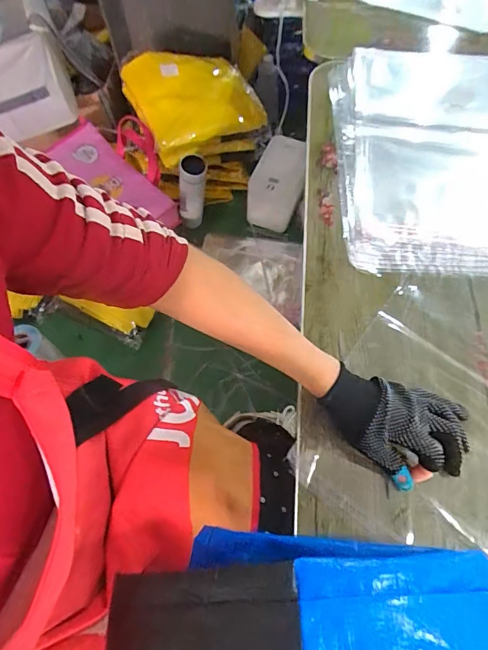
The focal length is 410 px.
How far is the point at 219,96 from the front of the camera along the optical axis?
86.8cm

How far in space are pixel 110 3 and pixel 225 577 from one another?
41.25 inches

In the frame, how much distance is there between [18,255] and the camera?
9.32 inches

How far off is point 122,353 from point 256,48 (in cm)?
84.0

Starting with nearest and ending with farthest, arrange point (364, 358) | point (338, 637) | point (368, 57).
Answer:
point (338, 637) < point (364, 358) < point (368, 57)

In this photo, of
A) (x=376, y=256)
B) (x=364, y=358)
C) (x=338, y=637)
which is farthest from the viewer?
(x=376, y=256)

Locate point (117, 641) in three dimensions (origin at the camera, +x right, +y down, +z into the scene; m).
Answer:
(-0.087, 0.217, 0.279)

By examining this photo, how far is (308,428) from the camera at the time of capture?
0.44 metres

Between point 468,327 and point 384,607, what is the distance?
337 millimetres

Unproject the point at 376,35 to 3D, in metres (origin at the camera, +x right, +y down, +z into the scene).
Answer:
(0.264, -0.577, 0.810)

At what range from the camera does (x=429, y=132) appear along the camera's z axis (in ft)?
2.12

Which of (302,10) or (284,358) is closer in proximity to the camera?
(284,358)

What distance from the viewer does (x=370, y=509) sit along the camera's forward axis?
1.352 feet

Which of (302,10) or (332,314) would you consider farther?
(302,10)

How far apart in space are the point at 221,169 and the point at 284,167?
0.18 metres

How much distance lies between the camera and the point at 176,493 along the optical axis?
45.7 cm

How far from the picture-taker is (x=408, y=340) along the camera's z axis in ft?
1.62

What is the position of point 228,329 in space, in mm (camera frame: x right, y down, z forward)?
(-16, 5, 409)

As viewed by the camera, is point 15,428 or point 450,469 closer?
point 15,428

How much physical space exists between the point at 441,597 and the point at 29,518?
0.975 feet

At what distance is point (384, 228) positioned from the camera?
1.857 feet

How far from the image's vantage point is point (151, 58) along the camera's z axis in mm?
838

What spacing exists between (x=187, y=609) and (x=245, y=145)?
94.0cm
